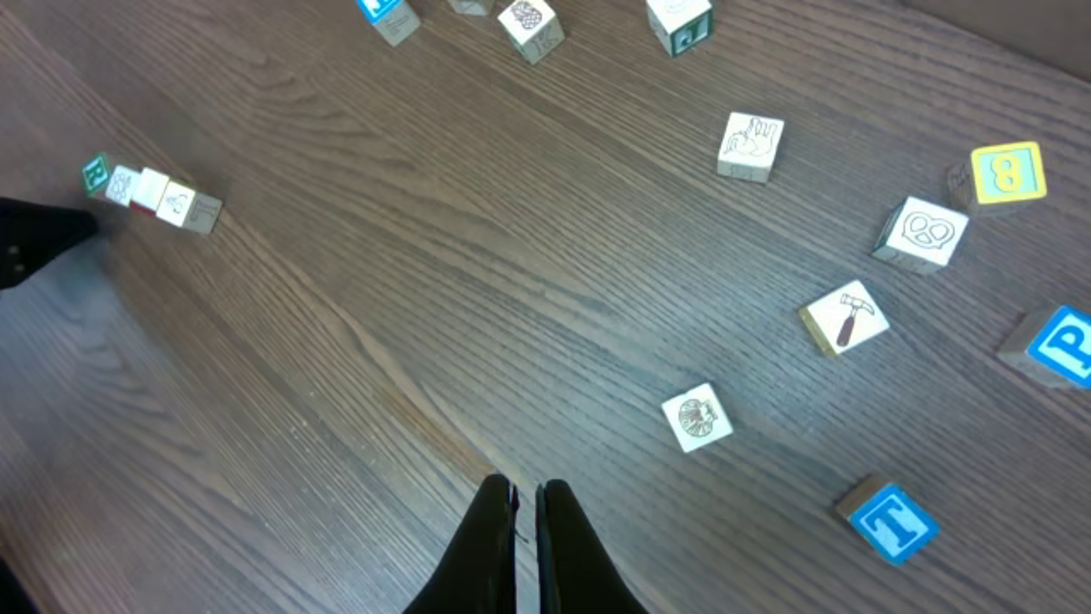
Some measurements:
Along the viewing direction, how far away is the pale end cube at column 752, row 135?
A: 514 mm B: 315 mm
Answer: B
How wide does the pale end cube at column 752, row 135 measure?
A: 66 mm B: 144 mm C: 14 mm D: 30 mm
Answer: D
